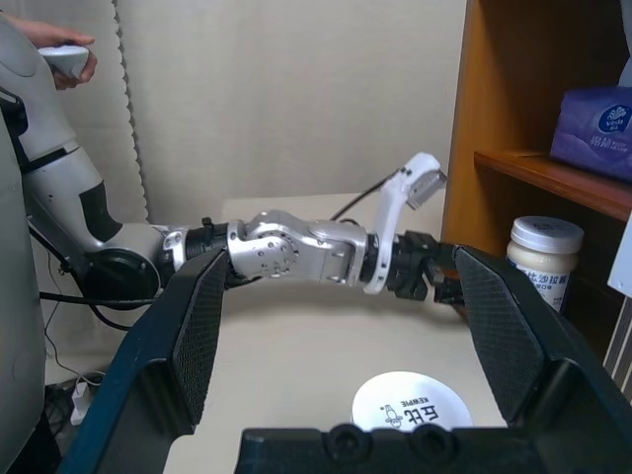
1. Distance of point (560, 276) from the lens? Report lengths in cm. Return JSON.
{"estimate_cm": 29.3}
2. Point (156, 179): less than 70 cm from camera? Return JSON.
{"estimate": false}
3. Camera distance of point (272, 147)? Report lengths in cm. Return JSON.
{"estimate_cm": 93.2}
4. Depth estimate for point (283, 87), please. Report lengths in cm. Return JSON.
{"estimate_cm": 88.2}
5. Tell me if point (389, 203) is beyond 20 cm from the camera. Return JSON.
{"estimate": true}
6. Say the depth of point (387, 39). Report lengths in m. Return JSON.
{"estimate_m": 0.848}
